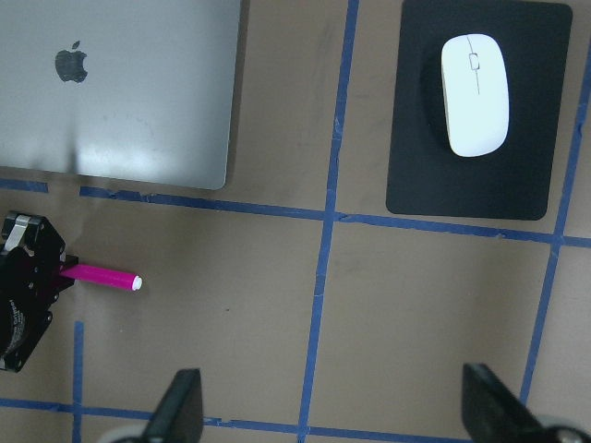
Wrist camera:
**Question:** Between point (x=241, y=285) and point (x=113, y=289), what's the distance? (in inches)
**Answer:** 5.2in

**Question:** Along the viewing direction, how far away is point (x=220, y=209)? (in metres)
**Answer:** 0.432m

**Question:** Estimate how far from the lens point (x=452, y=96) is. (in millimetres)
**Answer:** 396mm

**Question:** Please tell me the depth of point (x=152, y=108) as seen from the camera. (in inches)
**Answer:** 16.1in

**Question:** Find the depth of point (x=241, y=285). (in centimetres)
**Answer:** 44.5cm

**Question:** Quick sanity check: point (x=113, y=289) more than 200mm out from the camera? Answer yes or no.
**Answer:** yes

